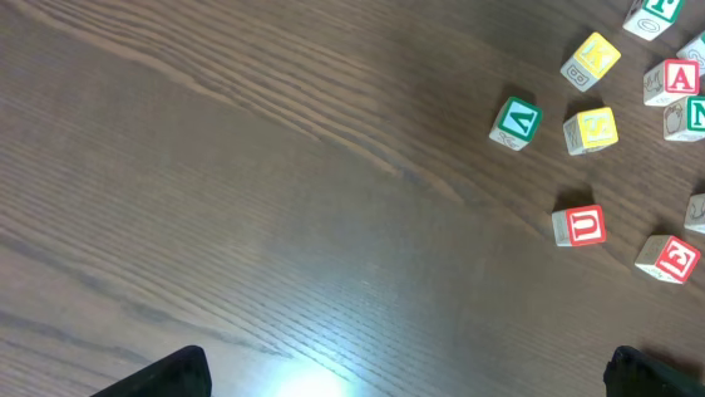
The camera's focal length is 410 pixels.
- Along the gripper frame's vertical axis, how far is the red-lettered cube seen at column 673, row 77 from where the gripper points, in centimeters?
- 3.6 cm up.
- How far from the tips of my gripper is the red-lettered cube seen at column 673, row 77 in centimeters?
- 36.6 cm.
